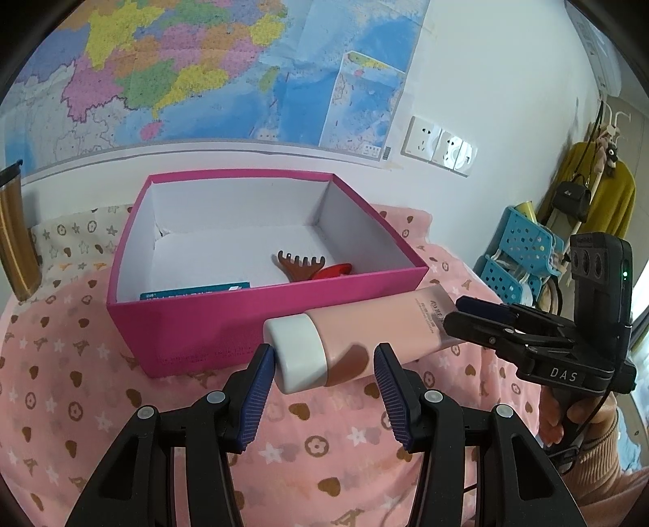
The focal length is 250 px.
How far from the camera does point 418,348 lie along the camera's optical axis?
154 millimetres

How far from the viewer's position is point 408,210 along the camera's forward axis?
518 mm

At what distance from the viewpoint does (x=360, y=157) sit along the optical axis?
1.359 ft

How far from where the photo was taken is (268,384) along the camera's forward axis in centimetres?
10.3

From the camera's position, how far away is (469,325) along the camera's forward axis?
0.488 ft

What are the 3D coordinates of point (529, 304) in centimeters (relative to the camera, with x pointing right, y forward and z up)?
(81.5, 75.5, -7.5)

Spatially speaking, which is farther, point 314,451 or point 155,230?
point 155,230

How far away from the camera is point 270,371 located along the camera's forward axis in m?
0.106

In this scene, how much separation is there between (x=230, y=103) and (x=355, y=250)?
11.51 inches

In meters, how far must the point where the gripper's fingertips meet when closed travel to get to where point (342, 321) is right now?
0.020

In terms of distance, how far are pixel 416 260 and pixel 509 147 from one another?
647 millimetres

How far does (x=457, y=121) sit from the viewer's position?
0.412 metres

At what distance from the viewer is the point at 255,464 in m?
0.159

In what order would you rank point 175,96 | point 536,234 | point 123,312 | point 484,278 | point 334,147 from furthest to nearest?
point 484,278, point 536,234, point 334,147, point 175,96, point 123,312

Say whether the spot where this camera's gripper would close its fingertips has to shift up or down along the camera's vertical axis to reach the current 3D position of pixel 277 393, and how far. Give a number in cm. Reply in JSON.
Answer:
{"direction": "down", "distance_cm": 6.6}

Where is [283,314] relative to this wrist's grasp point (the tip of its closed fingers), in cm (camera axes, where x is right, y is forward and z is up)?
(-3.3, 6.6, 1.2)

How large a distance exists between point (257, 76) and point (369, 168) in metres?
0.270

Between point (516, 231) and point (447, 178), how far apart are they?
0.429 m

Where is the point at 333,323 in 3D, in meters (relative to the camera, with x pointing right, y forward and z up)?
(0.004, 0.136, -0.021)

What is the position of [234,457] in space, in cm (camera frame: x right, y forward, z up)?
(-7.4, 15.9, -14.0)

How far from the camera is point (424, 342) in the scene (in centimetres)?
15.6

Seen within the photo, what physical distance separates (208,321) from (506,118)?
2.658 ft

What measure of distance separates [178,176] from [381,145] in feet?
1.161

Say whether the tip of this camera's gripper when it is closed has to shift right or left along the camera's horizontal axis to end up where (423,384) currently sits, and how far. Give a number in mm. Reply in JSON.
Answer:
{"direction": "right", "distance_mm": 37}

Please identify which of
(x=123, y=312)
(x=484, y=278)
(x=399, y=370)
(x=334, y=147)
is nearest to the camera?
(x=399, y=370)

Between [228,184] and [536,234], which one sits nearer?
[228,184]

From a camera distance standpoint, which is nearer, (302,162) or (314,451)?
(314,451)
